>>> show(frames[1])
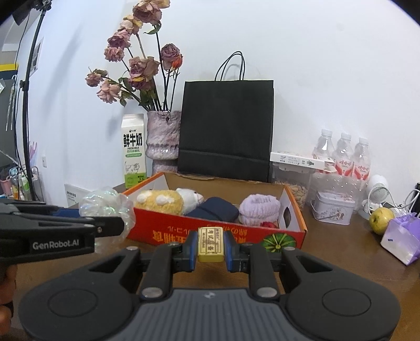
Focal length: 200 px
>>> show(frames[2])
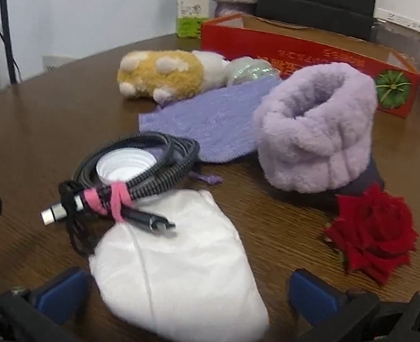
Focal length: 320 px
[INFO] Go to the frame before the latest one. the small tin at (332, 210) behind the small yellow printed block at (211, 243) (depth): 292 mm.
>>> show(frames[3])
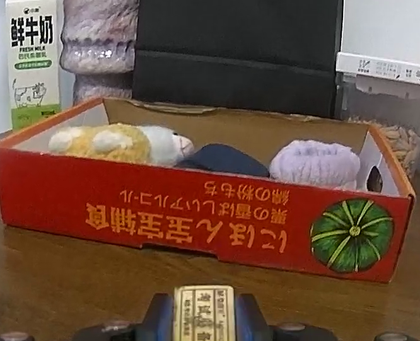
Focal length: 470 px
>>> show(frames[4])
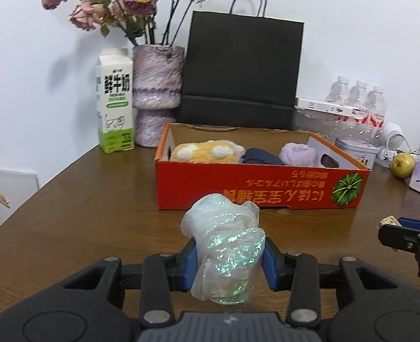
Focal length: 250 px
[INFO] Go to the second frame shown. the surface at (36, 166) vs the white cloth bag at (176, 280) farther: The surface at (36, 166).
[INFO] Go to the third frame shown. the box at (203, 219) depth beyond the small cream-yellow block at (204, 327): 224 mm.
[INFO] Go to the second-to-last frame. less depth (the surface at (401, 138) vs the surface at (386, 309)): The surface at (386, 309).
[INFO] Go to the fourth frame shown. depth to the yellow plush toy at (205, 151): 360 mm.
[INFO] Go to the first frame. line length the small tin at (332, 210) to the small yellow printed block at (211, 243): 415 mm.
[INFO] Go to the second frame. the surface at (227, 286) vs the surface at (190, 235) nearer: The surface at (227, 286).
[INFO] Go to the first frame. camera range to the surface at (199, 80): 568 mm.
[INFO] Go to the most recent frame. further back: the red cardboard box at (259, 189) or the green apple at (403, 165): The green apple.
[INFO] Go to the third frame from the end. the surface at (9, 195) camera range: 200 mm.
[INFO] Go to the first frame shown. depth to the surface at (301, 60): 438 mm.
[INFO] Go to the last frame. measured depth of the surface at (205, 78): 527 mm.
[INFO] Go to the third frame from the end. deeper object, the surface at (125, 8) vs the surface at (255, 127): The surface at (125, 8).
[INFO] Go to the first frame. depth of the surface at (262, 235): 265 mm.
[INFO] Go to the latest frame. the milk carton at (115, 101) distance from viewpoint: 507 mm.
